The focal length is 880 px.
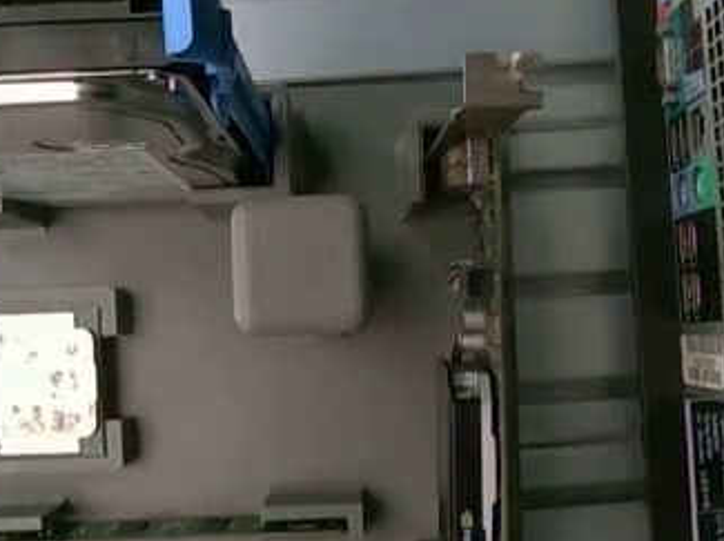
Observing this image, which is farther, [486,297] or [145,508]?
[145,508]

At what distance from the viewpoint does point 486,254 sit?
0.853 ft

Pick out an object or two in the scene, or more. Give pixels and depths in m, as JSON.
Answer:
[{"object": "gpu", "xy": [471, 468], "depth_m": 0.246}]

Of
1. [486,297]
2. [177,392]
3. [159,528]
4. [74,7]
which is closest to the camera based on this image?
[74,7]

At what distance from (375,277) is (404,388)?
43 millimetres

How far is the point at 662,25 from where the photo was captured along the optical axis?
313 millimetres

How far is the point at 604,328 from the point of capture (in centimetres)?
32.8

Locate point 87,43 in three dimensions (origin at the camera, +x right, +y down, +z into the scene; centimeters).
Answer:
(-5.5, -4.5, 18.1)

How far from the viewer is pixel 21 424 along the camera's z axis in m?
0.31

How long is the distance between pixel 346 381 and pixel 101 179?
11.4 cm

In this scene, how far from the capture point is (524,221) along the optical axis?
333 millimetres

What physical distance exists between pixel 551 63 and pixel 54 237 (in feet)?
0.64

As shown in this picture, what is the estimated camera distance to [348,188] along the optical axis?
33.1 centimetres

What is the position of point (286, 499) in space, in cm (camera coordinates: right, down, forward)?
(-2.7, 8.3, 31.2)

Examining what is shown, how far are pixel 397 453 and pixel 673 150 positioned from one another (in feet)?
0.48

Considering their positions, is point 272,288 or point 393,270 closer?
point 272,288

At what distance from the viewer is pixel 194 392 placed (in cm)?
32.4

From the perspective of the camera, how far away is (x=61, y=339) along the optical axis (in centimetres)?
31.2
